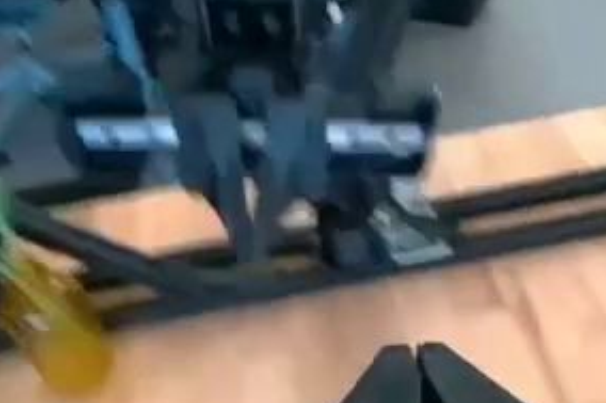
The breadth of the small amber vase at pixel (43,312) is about 6.5cm.
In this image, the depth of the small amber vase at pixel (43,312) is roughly 52.6cm.
